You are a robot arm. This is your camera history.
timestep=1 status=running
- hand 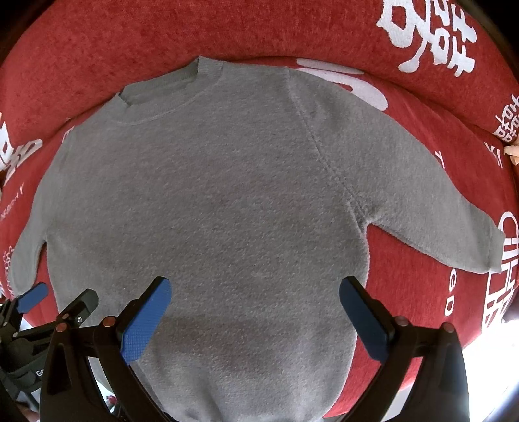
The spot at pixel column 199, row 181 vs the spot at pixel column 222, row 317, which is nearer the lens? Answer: spot at pixel column 222, row 317
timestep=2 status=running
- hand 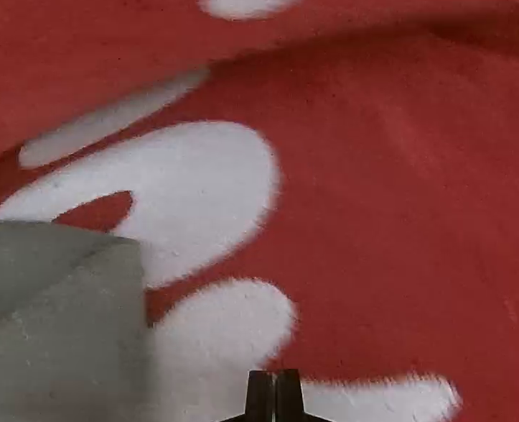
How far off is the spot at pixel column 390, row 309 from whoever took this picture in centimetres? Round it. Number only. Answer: 14
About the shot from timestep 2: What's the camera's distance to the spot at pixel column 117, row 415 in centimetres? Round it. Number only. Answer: 15
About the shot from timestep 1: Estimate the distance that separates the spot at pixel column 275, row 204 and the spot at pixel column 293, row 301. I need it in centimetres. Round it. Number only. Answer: 8
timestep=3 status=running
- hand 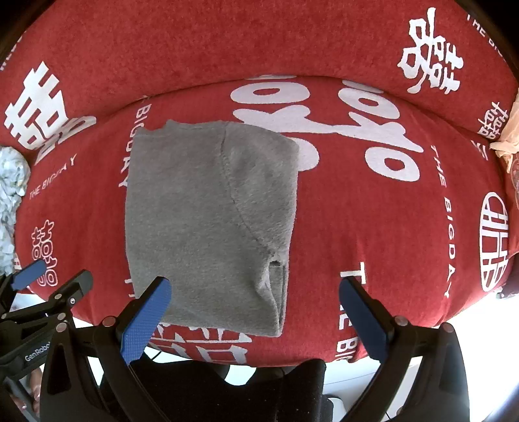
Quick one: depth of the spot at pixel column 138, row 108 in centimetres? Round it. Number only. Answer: 33
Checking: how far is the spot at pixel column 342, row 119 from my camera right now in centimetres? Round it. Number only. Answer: 29
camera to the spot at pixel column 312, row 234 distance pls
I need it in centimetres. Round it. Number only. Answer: 27
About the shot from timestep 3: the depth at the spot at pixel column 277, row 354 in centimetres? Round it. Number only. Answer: 27
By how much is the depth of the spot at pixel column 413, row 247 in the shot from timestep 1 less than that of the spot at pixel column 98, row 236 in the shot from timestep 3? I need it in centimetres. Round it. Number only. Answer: 15
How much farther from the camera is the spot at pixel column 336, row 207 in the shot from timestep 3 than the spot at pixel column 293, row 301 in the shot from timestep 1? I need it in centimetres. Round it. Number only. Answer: 12
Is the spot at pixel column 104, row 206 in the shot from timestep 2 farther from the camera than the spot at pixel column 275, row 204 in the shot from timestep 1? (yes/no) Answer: yes
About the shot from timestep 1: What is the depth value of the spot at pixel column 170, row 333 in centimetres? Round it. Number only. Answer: 14
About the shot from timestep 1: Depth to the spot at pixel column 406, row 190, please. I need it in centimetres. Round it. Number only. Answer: 16
